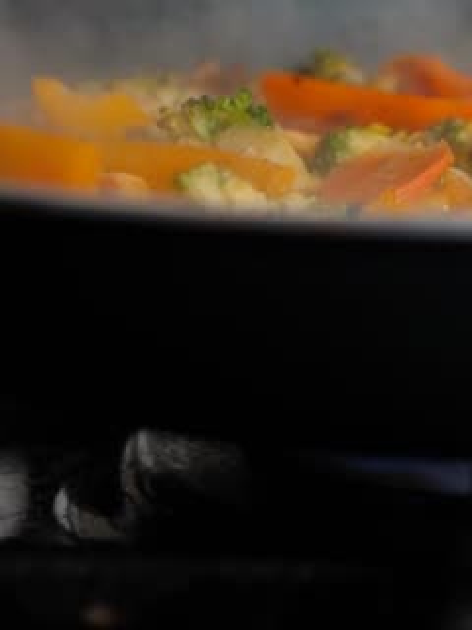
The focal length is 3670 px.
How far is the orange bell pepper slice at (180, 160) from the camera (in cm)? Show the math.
Edge pixels: (103, 161), (297, 177)
Real size ≈ 3.3 cm
Apparent size = sqrt((297 - 103)^2 + (177 - 161)^2) = 195 px
Distance = focal length * real size / apparent size = 3670 * 3.3 / 195 = 62.1 cm
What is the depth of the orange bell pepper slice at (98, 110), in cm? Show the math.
Edge pixels: (34, 99), (151, 122)
Real size ≈ 2.2 cm
Apparent size = sqrt((151 - 34)^2 + (122 - 99)^2) = 119 px
Distance = focal length * real size / apparent size = 3670 * 2.2 / 119 = 67.8 cm
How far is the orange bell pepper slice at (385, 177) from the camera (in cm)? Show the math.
Edge pixels: (318, 187), (449, 169)
Real size ≈ 2.3 cm
Apparent size = sqrt((449 - 318)^2 + (187 - 169)^2) = 132 px
Distance = focal length * real size / apparent size = 3670 * 2.3 / 132 = 63.9 cm
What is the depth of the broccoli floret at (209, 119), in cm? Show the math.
Edge pixels: (160, 128), (264, 104)
Real size ≈ 1.9 cm
Apparent size = sqrt((264 - 160)^2 + (128 - 104)^2) = 107 px
Distance = focal length * real size / apparent size = 3670 * 1.9 / 107 = 65.2 cm
